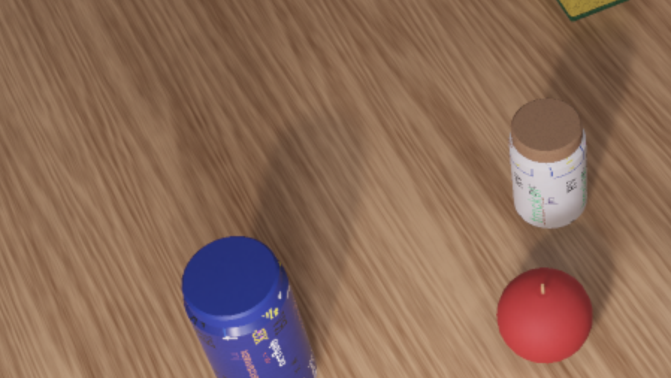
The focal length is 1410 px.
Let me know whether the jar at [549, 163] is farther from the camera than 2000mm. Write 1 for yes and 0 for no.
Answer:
0
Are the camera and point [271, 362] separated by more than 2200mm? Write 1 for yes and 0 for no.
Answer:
0
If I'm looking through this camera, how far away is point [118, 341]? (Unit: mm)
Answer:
1159mm
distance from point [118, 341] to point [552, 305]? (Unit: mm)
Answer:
359mm
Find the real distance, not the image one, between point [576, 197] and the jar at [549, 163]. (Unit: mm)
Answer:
58mm
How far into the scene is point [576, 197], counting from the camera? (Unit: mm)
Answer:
1128mm
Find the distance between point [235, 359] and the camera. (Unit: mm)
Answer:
1016mm
